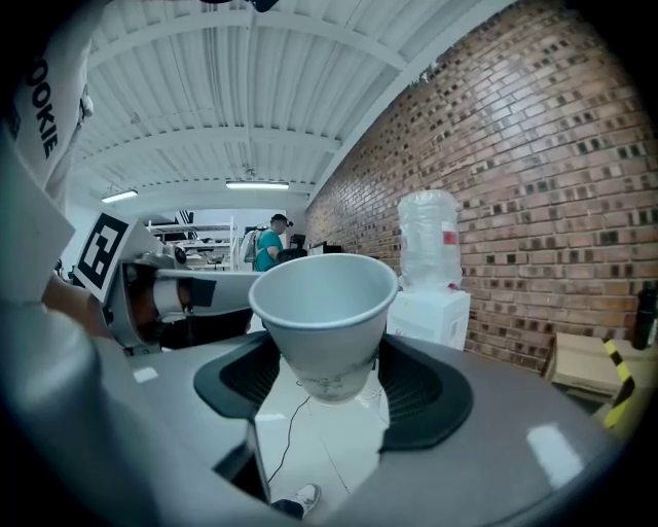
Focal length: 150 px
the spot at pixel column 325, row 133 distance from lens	6.1 feet
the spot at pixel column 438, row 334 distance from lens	1.5 feet
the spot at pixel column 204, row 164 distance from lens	6.7 feet
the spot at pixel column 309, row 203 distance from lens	11.5 feet
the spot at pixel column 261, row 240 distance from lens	5.2 feet
